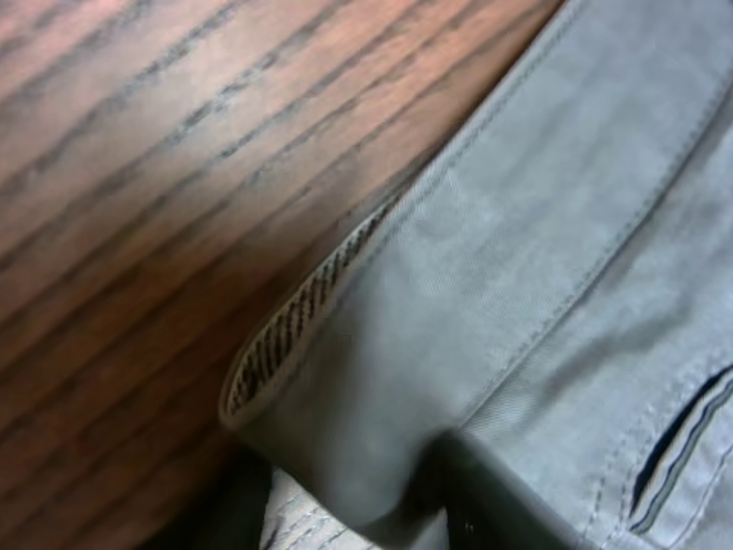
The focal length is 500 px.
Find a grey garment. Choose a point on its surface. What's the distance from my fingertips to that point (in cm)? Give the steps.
Where the fingertips would meet: at (357, 452), depth ≈ 9.5 cm
Grey garment: at (582, 310), depth ≈ 10.3 cm
Forward = object depth - fingertip depth = 10.3 - 9.5 = 0.8 cm
Right of the fingertips ≈ 4.7 cm
Down from the fingertips ≈ -2.7 cm
Total distance = √(forward² + right² + down²) = √(0.8² + 4.7² + (-2.7)²) = 5.5 cm
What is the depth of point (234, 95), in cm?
9.1
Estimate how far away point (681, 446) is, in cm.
11.5
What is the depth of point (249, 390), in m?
0.09
